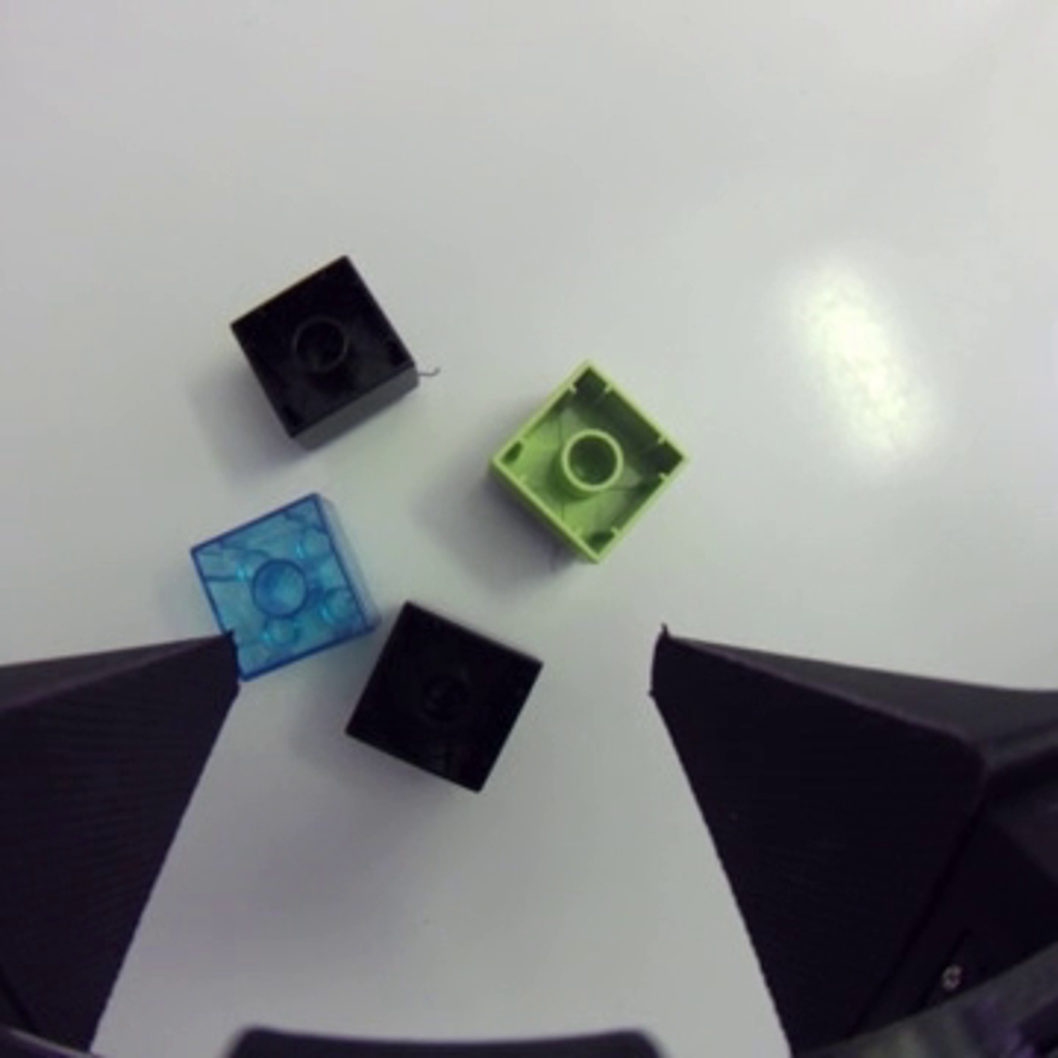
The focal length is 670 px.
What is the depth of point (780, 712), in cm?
7.1
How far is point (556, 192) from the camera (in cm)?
17.0
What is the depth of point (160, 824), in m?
0.080
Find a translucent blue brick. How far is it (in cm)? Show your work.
Location: (283, 586)
Edge pixels: (256, 521), (311, 650)
Span in pixels = sqrt((311 - 256)^2 + (650 - 521)^2) = 140 px
Real span: about 3.0 cm
Depth = focal length * real span / span in pixels = 670 * 3.0 / 140 = 14.4 cm
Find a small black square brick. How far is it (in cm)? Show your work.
Location: (448, 689)
Edge pixels: (377, 667), (511, 729)
Span in pixels = sqrt((511 - 377)^2 + (729 - 667)^2) = 148 px
Real span: about 3.1 cm
Depth = focal length * real span / span in pixels = 670 * 3.1 / 148 = 14.0 cm
